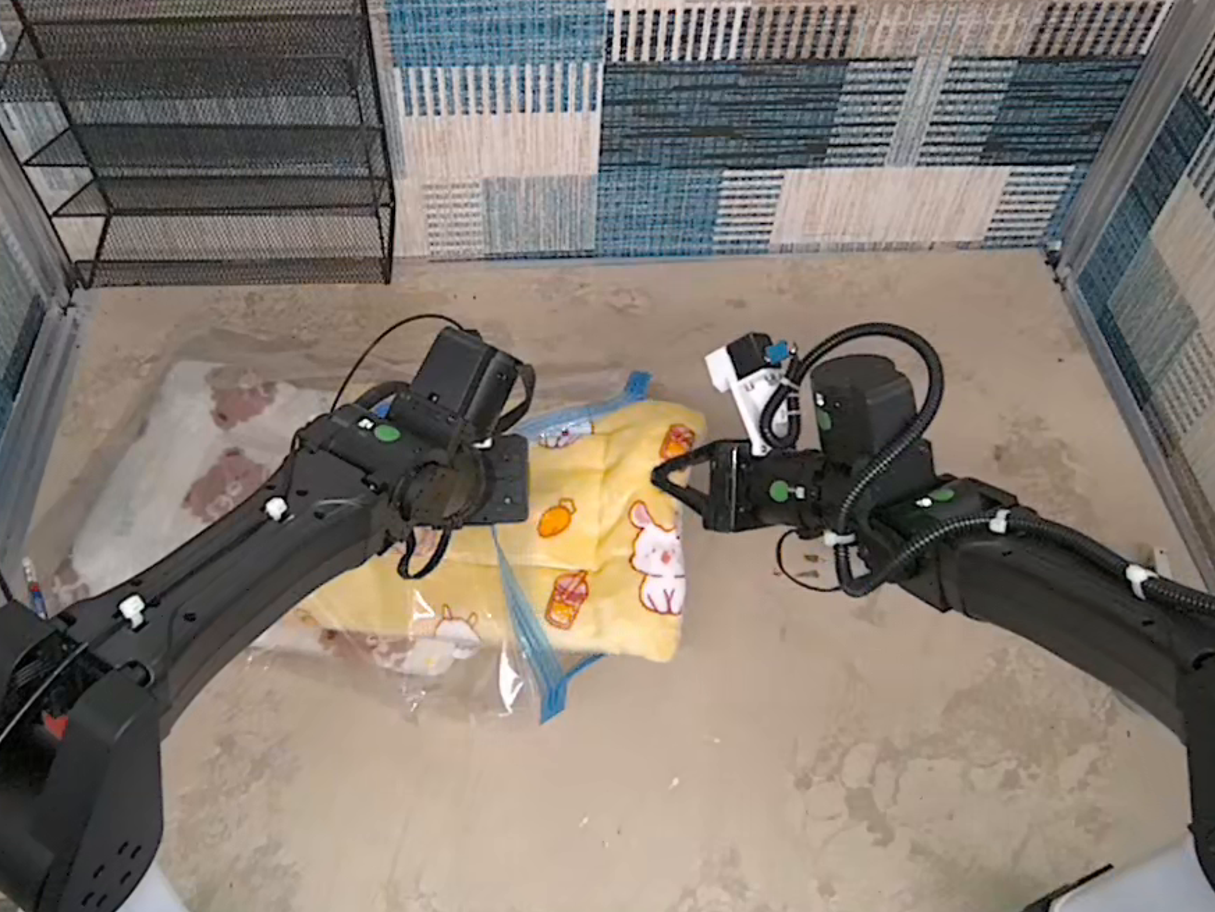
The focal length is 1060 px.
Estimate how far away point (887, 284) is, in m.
1.21
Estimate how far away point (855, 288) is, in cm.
120.1
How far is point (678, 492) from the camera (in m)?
0.85
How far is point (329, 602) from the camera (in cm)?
89.3
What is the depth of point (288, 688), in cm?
91.1
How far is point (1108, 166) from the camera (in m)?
1.14
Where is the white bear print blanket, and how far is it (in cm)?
(212, 425), 104.4 cm
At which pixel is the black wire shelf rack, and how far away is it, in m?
(221, 124), 1.119 m
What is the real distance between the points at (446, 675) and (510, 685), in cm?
9.5
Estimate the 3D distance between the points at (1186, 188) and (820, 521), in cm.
61.3
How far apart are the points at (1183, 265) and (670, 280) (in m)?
0.52
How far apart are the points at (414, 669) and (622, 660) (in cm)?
18.5
